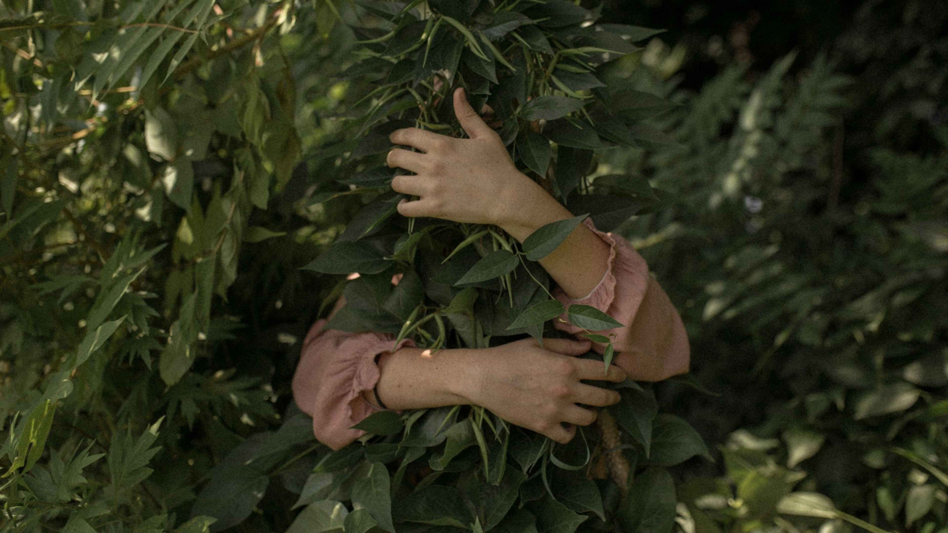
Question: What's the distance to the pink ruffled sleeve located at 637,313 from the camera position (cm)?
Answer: 102.3

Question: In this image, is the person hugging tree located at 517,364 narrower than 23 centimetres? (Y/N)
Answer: N

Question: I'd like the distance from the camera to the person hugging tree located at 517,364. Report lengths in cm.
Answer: 98.1

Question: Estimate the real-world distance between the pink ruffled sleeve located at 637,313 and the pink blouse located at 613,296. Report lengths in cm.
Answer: 5.1

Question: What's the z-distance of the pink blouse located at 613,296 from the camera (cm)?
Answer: 98.6

